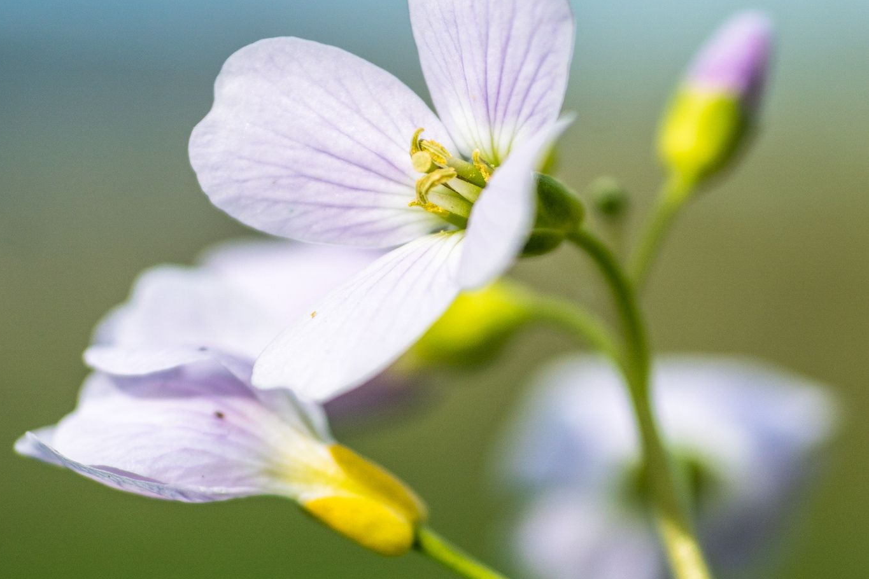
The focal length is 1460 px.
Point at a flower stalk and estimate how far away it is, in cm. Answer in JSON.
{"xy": [657, 228], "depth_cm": 6.8}
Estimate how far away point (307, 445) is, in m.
0.056
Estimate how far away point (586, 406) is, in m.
0.095
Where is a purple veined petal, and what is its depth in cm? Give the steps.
Pixel: (182, 437)
Opposite edges: (25, 437), (324, 449)
Size in pixels = sqrt((324 - 25)^2 + (449 - 437)^2) = 299 px
Physical size ≈ 1.1 cm
Depth = focal length * physical size / size in pixels = 1460 * 1.1 / 299 = 5.4 cm
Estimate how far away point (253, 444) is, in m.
0.054
